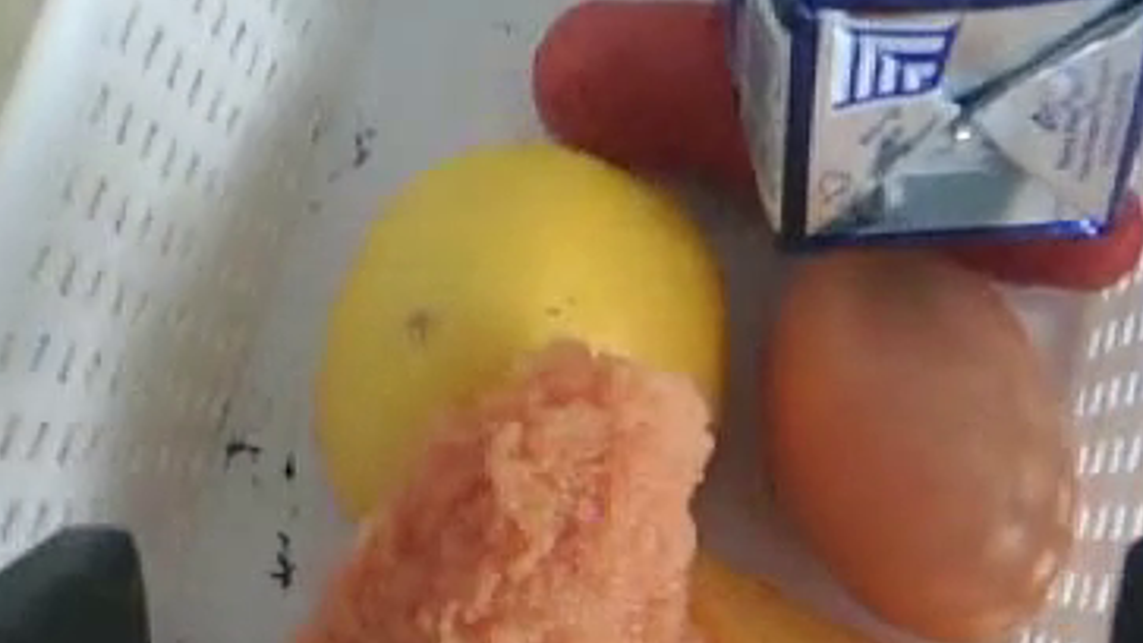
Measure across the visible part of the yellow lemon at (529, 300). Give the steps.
Physical size ≈ 5.4 cm
Edge pixels: (323, 361), (707, 248)
Size in pixels = √((707 - 323)² + (361 - 248)²) = 400 px
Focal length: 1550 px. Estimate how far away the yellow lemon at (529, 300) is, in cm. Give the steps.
Depth = focal length · physical size / size in pixels = 1550 · 5.4 / 400 = 20.9 cm
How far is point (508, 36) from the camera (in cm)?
26.1
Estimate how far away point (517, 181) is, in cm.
20.5
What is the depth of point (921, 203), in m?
0.195
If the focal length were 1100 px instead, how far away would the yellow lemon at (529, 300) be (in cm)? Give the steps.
Depth = focal length · physical size / size in pixels = 1100 · 5.4 / 400 = 14.8 cm
